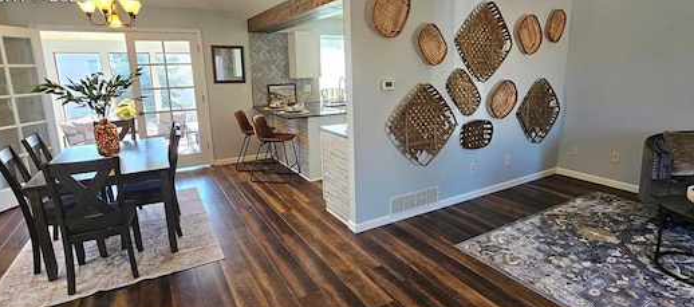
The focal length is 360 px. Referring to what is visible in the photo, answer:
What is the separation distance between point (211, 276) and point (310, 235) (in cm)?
88

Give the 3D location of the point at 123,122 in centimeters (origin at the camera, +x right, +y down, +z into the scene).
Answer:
(-254, -35, 418)

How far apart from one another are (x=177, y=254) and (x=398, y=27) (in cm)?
252

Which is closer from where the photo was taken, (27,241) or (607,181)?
(27,241)

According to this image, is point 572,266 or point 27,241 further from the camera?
point 27,241

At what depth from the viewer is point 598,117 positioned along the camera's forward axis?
4.25 meters

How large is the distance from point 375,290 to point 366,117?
4.47 ft

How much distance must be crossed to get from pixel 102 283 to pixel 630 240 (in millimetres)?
3913

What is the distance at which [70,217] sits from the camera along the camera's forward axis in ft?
7.59

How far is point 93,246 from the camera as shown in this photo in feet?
9.91

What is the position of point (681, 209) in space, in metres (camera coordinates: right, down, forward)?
(2.20, 0.37, 2.37)

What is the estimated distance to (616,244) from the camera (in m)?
2.82

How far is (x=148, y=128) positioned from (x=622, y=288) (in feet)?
18.1

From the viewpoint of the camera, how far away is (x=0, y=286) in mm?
2491

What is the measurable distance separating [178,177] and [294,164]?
1555 millimetres

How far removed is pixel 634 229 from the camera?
305 cm

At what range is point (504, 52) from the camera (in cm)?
375

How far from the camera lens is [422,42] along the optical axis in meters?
3.15

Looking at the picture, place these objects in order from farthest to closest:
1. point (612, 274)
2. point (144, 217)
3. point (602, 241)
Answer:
point (144, 217) > point (602, 241) > point (612, 274)

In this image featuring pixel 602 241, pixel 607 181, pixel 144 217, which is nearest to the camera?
pixel 602 241

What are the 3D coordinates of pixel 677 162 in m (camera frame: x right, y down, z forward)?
(2.91, 0.08, 3.17)

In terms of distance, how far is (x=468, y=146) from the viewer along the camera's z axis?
12.3 feet
